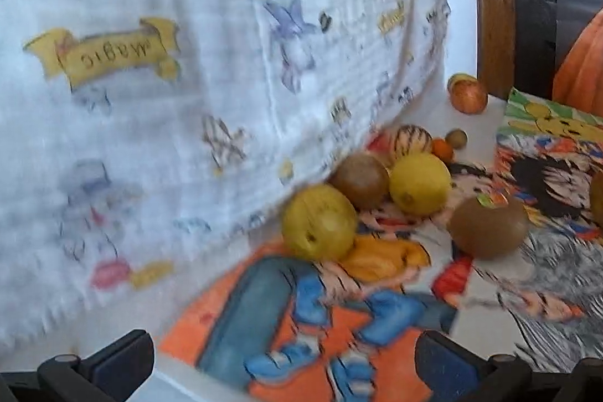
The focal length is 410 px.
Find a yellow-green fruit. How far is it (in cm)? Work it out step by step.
Pixel: (318, 222)
Endpoints: (319, 183), (319, 262)
Span in the image = 262 - 183 = 79 px
Actual span: about 5.3 cm
Distance = focal length * actual span / span in the image = 410 * 5.3 / 79 = 27.5 cm
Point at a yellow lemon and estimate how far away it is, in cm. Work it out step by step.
Pixel: (419, 184)
Endpoints: (414, 153), (426, 217)
Span in the image = sqrt((426 - 414)^2 + (217 - 153)^2) = 65 px
Actual span: about 5.5 cm
Distance = focal length * actual span / span in the image = 410 * 5.5 / 65 = 34.7 cm
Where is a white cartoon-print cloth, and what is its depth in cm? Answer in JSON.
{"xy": [115, 44], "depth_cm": 14.0}
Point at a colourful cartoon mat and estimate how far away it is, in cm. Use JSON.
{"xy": [336, 326], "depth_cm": 22.9}
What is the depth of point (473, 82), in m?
0.61
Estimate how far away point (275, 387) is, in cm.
19.6
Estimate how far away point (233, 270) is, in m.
0.28
